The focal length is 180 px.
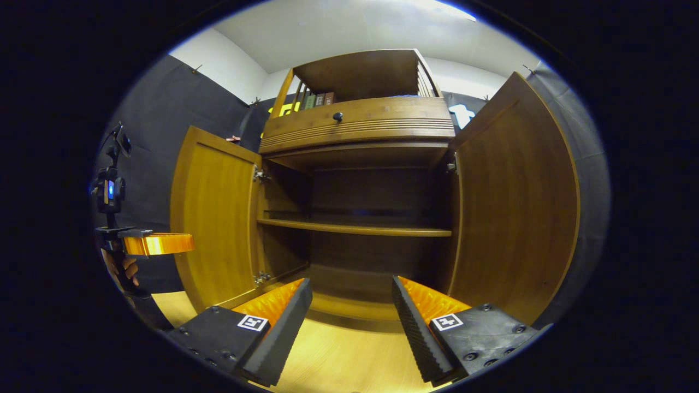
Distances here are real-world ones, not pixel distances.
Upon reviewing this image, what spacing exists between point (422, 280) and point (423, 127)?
2.191 feet

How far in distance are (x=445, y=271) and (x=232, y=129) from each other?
1417 millimetres

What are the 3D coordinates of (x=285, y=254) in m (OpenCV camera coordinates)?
(-0.249, 0.235, 0.612)

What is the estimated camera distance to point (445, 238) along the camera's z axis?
1.253 ft

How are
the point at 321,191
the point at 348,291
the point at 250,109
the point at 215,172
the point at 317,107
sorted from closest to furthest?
the point at 215,172, the point at 317,107, the point at 348,291, the point at 321,191, the point at 250,109

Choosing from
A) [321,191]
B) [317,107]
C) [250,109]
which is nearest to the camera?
[317,107]

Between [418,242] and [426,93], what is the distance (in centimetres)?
70.2

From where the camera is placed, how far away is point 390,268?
0.70 metres

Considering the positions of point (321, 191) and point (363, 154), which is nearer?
point (363, 154)

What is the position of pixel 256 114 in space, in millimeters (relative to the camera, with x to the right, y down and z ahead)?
(-697, -727, 1008)

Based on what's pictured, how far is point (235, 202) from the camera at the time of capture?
0.39m

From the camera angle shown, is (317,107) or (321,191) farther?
(321,191)

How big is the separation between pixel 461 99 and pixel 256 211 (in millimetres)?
1416

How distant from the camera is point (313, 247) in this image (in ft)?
2.58

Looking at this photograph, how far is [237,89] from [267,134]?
4.153ft

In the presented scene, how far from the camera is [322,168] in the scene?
2.302 feet

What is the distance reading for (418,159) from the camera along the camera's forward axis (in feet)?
1.58

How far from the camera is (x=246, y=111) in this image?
1.01 m

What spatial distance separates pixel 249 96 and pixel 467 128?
176.6 centimetres

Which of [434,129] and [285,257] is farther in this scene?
[285,257]

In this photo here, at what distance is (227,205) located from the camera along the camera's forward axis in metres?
0.36

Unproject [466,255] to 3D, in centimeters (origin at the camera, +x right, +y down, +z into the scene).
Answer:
(21.9, 11.7, 26.4)

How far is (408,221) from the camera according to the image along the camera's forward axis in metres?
0.66
